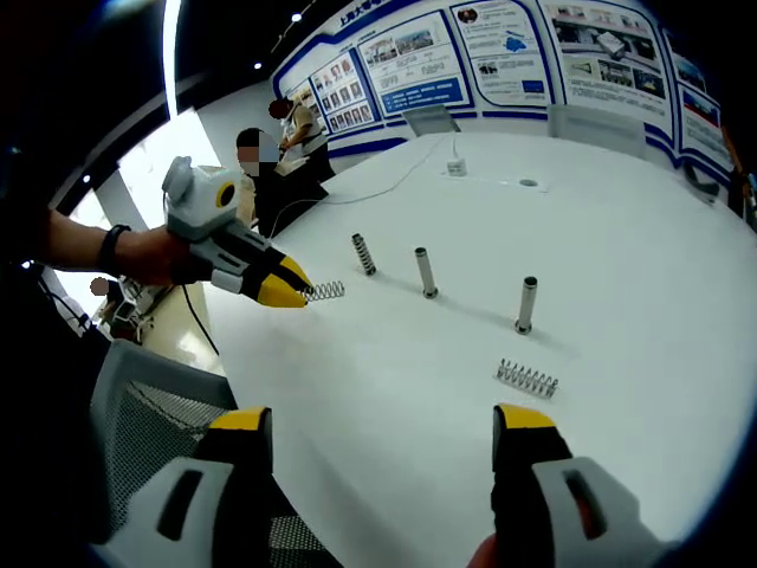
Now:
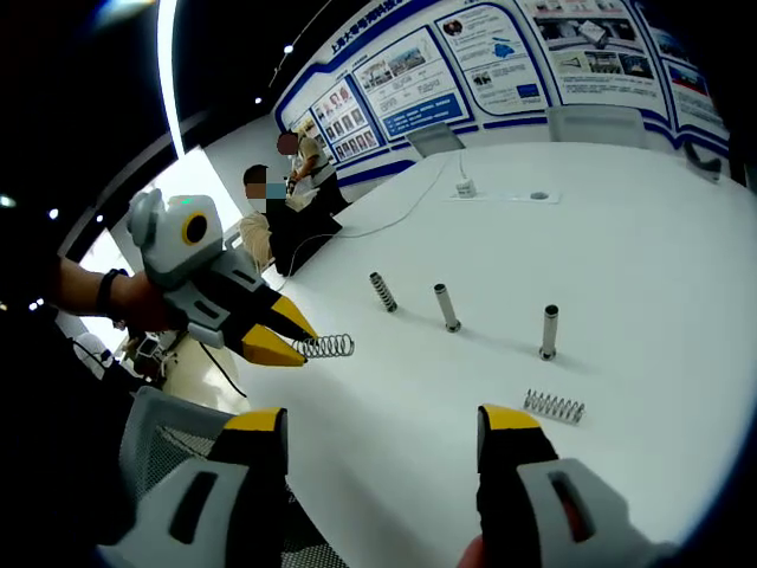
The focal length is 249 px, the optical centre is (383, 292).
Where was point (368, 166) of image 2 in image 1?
[360, 140]
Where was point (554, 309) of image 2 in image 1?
[533, 280]
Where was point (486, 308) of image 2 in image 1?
[465, 278]
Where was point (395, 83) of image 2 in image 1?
[399, 61]
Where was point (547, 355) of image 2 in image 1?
[522, 329]
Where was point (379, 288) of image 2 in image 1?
[359, 249]
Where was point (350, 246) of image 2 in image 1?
[335, 212]
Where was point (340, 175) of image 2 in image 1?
[330, 146]
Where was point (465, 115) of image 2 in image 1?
[465, 100]
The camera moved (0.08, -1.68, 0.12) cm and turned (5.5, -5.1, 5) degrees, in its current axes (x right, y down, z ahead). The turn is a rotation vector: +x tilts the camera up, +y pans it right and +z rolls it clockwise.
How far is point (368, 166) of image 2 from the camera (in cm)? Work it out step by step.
In image 1: (360, 140)
Lens distortion: too large to triangulate
Depth by eye ≈ 312.7 cm
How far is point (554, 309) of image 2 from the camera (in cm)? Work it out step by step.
In image 1: (533, 280)
Lens distortion: too large to triangulate
Depth by eye ≈ 15.4 cm
